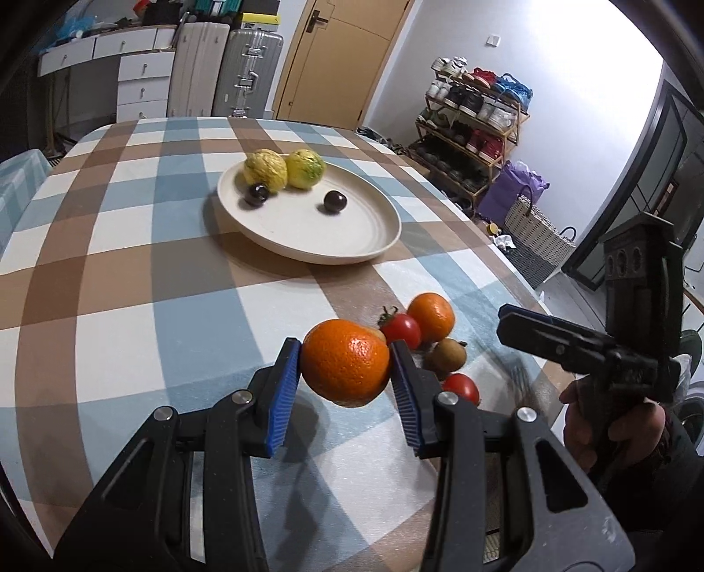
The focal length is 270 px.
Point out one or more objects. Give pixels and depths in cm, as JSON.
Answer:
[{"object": "table", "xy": [132, 273], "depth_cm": 16.3}, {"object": "white plate", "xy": [308, 220], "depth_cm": 27.8}]

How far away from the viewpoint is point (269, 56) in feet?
3.96

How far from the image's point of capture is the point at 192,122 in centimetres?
40.7

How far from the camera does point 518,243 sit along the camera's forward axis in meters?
1.00

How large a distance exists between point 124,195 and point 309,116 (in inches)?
95.79

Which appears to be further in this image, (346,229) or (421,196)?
(421,196)

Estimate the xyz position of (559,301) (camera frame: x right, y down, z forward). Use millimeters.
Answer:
(1520, 183, 1466)

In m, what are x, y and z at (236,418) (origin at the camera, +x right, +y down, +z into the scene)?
(-0.031, 0.041, 0.066)

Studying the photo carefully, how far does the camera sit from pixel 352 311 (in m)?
0.21

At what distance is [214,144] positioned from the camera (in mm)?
357

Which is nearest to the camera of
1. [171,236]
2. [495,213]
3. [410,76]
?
[171,236]

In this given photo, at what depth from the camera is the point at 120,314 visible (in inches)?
5.43

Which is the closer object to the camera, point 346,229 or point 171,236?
point 171,236

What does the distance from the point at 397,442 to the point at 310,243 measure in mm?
185

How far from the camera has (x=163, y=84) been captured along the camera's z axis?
1007 millimetres

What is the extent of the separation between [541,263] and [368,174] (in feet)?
3.31

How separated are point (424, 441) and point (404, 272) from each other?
0.22 metres

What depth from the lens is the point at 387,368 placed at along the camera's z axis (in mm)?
111
